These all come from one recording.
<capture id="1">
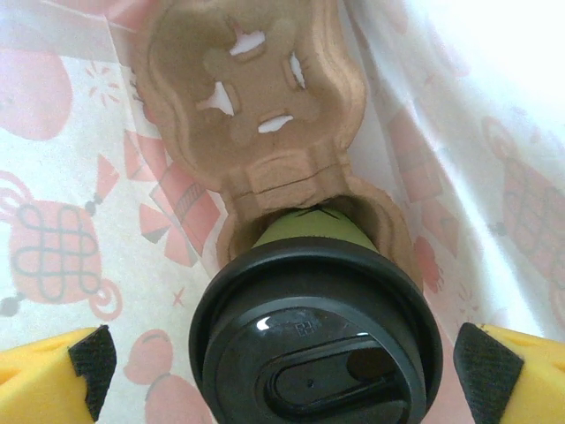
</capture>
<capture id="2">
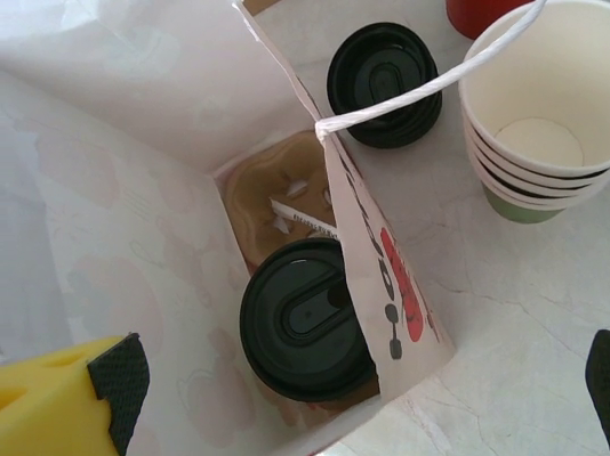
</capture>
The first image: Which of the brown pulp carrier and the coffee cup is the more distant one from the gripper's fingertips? brown pulp carrier
